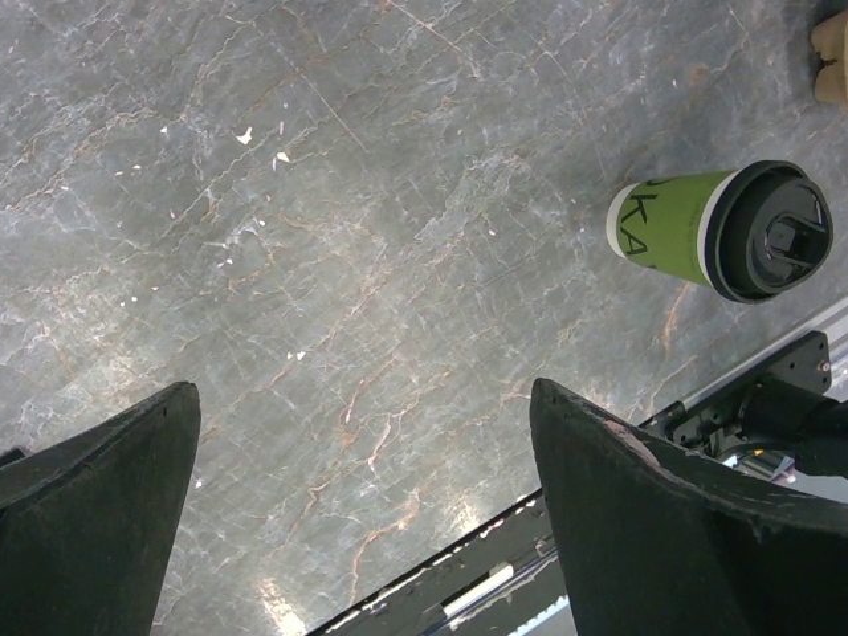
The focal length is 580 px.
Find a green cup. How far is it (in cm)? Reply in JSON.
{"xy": [729, 228], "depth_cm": 34.3}
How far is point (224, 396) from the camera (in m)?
0.378
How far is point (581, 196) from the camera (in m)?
0.435
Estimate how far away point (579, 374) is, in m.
0.475
